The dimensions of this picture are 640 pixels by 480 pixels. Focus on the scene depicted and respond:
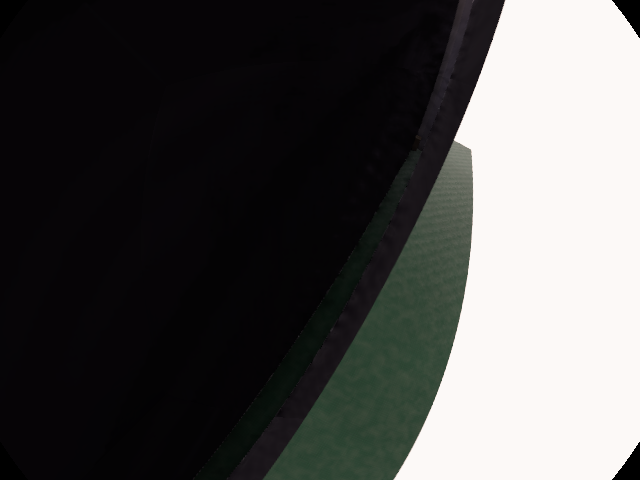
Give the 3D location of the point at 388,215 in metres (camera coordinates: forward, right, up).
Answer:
(1.294, 0.403, 0.144)

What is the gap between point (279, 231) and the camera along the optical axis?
24.1cm

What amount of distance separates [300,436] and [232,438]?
25.4cm

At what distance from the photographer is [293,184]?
0.217m

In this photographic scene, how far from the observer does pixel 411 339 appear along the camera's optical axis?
2.852 ft

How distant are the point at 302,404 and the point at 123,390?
18.6cm

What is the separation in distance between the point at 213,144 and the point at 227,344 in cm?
23.8

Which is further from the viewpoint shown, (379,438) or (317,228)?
(379,438)

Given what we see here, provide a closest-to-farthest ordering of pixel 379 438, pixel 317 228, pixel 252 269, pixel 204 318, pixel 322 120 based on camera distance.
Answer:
pixel 204 318
pixel 322 120
pixel 252 269
pixel 317 228
pixel 379 438

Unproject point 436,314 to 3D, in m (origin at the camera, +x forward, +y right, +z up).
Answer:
(0.945, 0.553, -0.354)

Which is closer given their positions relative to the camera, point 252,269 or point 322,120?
point 322,120

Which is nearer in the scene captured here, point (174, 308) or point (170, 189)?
point (170, 189)

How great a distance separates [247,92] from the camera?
4.16 inches

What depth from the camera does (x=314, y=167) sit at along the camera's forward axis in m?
0.241

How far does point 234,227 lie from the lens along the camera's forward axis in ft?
0.536

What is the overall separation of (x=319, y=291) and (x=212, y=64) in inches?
28.24

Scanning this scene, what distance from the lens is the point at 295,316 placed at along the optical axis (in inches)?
22.54

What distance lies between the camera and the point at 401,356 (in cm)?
82.3

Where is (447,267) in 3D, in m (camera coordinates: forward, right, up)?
(1.111, 0.700, -0.151)

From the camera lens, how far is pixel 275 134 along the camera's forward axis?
0.151 metres

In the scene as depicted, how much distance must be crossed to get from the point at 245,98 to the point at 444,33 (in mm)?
1342

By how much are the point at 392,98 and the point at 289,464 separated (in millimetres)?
1145

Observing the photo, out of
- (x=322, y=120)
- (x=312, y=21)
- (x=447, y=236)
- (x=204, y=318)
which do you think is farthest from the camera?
(x=447, y=236)
